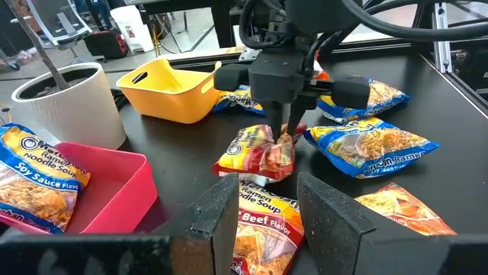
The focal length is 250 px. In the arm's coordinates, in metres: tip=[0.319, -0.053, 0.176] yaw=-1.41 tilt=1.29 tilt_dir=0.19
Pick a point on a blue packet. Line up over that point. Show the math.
Blue packet: pixel (34, 179)
Where the gripper would land: below the image
Offset right in the image ≈ -0.301 m
Offset up in the image ≈ 0.149 m
Image right, in the arm's axes = (cos(yaw), sin(yaw)) = (cos(-1.41), sin(-1.41)) = (0.160, -0.987)
Image up, in the arm's axes = (-sin(yaw), cos(yaw)) = (0.987, 0.160)
Move = offset right × image right + offset up × image up = -0.301 × (0.160, -0.987) + 0.149 × (0.987, 0.160) = (0.099, 0.321) m
New position = tip + move = (0.319, -0.053) + (0.099, 0.321) = (0.418, 0.268) m
Length of the move = √(0.099² + 0.321²) = 0.336 m
Lined up already (within 0.02 m)? 0.336 ≥ 0.02, so no
